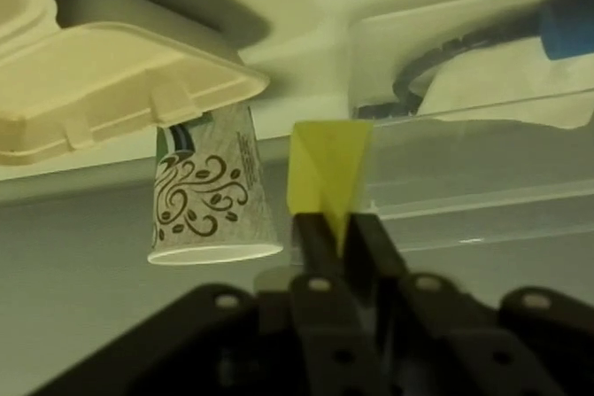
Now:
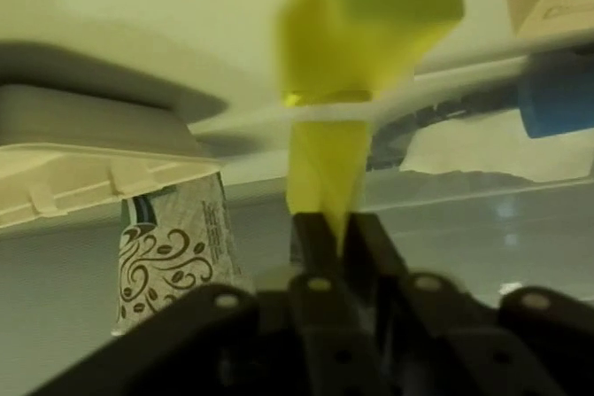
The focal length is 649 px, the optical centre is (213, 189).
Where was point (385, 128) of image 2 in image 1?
[408, 66]
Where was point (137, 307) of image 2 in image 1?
[176, 228]
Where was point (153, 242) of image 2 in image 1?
[191, 167]
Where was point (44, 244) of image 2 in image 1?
[54, 210]
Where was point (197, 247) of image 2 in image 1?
[234, 173]
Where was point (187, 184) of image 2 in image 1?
[224, 113]
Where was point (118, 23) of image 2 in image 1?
out of view
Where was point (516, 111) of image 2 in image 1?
[537, 38]
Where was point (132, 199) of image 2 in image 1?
[169, 129]
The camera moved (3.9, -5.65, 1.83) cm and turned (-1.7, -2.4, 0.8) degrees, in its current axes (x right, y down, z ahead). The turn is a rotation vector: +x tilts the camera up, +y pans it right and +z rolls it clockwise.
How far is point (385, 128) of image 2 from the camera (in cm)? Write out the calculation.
Match in image 1: (408, 66)
Lens distortion: small
Corrected for the turn = (408, 66) rotated by (1.7, 2.4, -0.8) degrees = (437, 41)
Parallax in y = 41 − 128 = -87 px
Pixels from centre = 41 − 189 = -148 px
Depth = (focal length × move down − pixels from centre × move ahead) / parallax = (649 × (-5.65) − (-148) × 1.83) / (-87) = (-3666.85 − (-270.84)) / (-87) = -3396.01 / (-87) = 39.0 cm
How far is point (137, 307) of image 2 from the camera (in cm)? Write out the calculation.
Match in image 1: (176, 228)
Lens distortion: small
Corrected for the turn = (176, 228) rotated by (1.7, 2.4, -0.8) degrees = (204, 209)
Parallax in y = 209 − 307 = -98 px
Pixels from centre = 209 − 189 = 20 px
Depth = (focal length × move down − pixels from centre × move ahead) / parallax = (649 × (-5.65) − 20 × 1.83) / (-98) = (-3666.85 − 36.6) / (-98) = -3703.45 / (-98) = 37.8 cm
